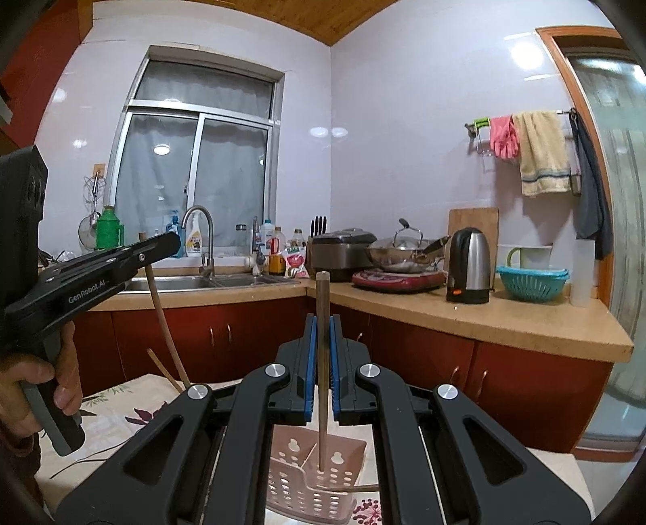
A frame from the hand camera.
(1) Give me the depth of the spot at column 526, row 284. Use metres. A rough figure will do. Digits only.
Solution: 0.6
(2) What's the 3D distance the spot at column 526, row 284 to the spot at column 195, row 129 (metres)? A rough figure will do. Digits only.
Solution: 2.0
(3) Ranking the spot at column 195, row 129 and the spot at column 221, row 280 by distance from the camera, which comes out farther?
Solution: spot at column 195, row 129
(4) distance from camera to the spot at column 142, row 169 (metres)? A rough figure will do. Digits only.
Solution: 1.2
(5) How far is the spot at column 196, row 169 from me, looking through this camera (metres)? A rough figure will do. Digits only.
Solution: 1.4
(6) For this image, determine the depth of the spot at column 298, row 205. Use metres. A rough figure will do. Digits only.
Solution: 1.7
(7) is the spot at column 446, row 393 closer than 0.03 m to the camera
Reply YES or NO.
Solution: NO
